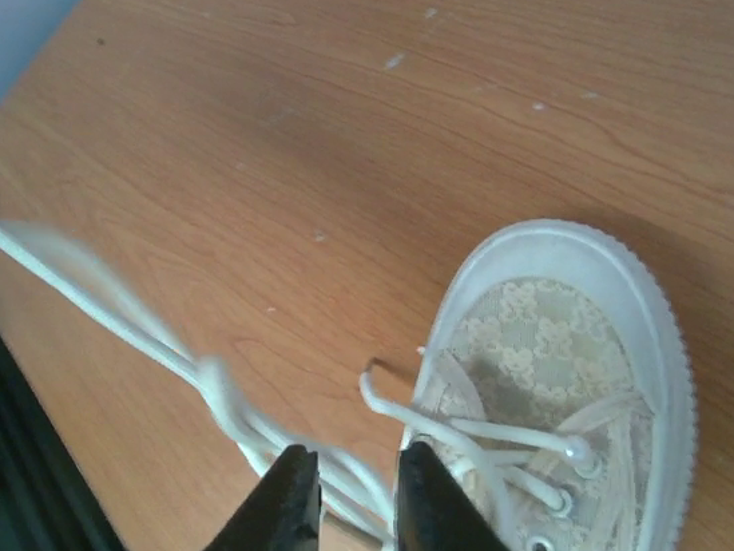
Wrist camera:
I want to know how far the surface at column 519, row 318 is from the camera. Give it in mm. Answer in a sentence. From the viewpoint of this photo, the surface at column 519, row 318 is 196 mm away.
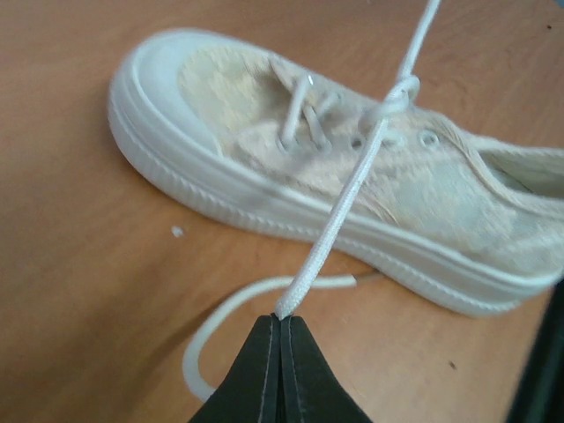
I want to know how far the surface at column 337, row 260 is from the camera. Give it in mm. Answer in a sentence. From the viewpoint of this photo, the surface at column 337, row 260 is 192 mm away.
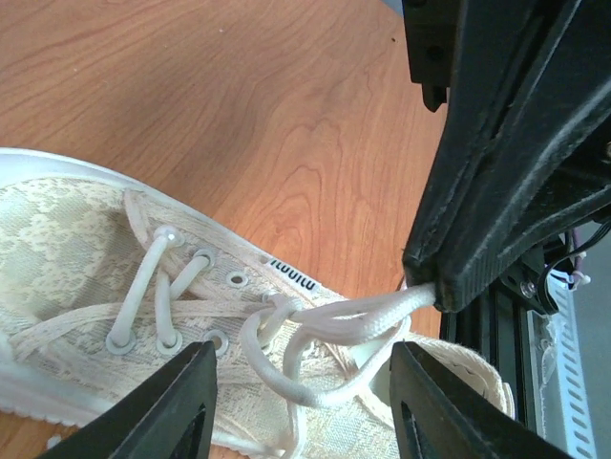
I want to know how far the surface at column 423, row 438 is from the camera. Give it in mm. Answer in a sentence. From the viewpoint of this photo, the surface at column 423, row 438 is 79 mm away.
